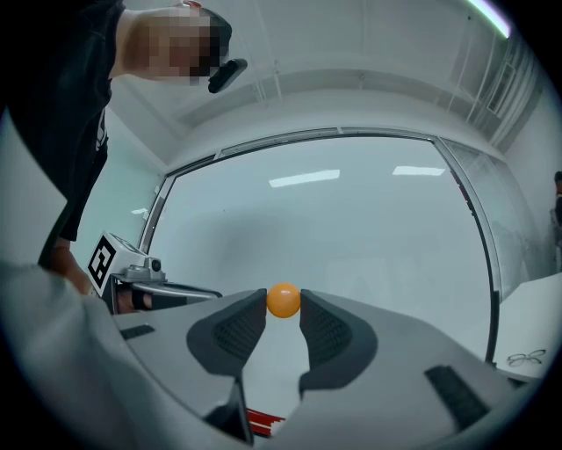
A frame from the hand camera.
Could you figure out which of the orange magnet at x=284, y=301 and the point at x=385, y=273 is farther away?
the point at x=385, y=273

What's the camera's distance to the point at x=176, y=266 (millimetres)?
about 346 mm

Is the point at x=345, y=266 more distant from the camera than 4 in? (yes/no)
yes

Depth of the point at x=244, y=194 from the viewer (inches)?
about 15.1 in

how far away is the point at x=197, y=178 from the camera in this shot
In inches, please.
about 19.5 in

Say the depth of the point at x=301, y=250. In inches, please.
about 11.2 in

